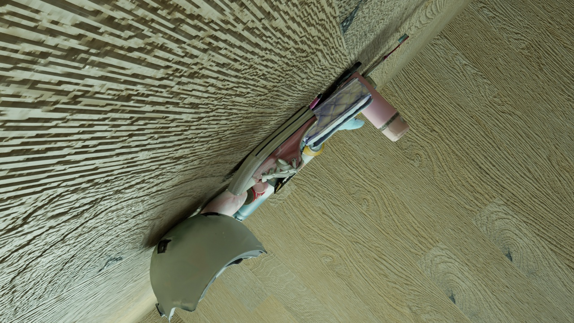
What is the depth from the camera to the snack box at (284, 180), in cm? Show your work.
Edge pixels: (268, 183), (305, 145)
Real size across the line of sight: about 14.2 cm
Size in pixels = sqrt((305 - 268)^2 + (183 - 145)^2) = 53 px
Focal length: about 410 px
Depth = focal length * real size / size in pixels = 410 * 14.2 / 53 = 109.8 cm
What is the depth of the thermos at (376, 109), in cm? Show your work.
Edge pixels: (346, 79), (403, 135)
Real size across the line of sight: about 20.4 cm
Size in pixels = sqrt((403 - 346)^2 + (135 - 79)^2) = 80 px
Depth = focal length * real size / size in pixels = 410 * 20.4 / 80 = 104.5 cm
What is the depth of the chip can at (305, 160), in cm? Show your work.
Edge pixels: (274, 192), (317, 152)
Real size across the line of sight: about 20.9 cm
Size in pixels = sqrt((317 - 274)^2 + (192 - 152)^2) = 59 px
Depth = focal length * real size / size in pixels = 410 * 20.9 / 59 = 145.2 cm
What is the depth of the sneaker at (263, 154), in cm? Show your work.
Edge pixels: (308, 106), (229, 191)
Real size across the line of sight: about 23.6 cm
Size in pixels = sqrt((308 - 229)^2 + (191 - 106)^2) = 116 px
Depth = focal length * real size / size in pixels = 410 * 23.6 / 116 = 83.4 cm
